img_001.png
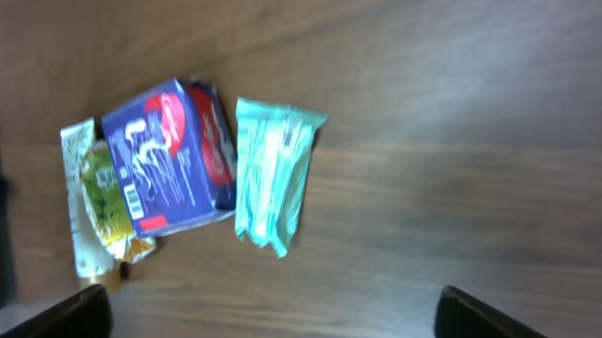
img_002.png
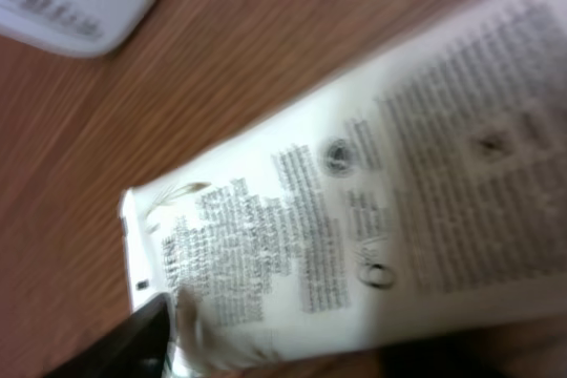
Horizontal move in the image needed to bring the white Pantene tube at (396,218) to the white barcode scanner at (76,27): left.
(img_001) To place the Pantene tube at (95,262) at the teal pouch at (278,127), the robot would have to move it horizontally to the right in the image.
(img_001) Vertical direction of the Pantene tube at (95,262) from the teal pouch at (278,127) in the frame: down
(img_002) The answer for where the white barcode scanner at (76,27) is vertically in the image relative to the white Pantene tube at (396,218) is up.
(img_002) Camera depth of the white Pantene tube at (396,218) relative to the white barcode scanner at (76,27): closer.
